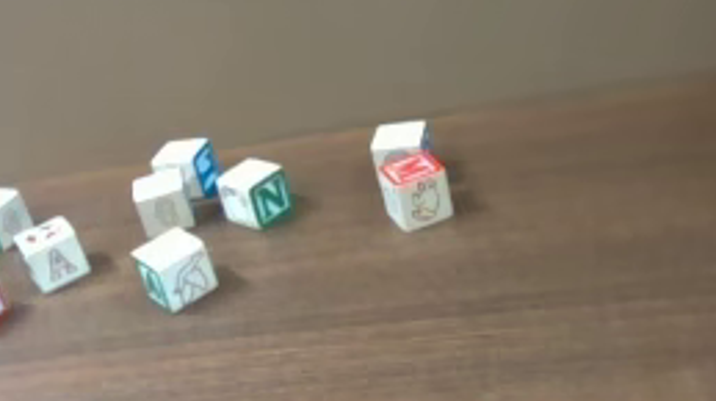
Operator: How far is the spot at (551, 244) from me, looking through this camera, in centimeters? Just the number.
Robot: 46.0
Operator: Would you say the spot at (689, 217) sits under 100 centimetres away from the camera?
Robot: Yes.
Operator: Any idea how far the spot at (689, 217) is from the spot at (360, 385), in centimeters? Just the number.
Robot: 19.1
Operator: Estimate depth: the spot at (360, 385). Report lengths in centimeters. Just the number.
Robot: 39.6
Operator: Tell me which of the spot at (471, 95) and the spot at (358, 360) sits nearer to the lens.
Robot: spot at (358, 360)
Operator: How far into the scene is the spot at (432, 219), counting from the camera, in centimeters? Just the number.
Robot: 50.1
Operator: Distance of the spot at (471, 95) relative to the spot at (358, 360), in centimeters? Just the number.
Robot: 27.2
